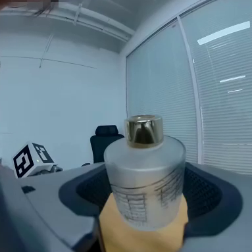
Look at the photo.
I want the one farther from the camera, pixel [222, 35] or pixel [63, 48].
pixel [63, 48]
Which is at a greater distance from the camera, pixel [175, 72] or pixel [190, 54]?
pixel [175, 72]
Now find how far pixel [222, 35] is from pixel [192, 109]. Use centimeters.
70.0 centimeters
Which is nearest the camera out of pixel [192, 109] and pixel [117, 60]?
pixel [192, 109]
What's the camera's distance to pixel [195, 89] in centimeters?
64.7 centimeters
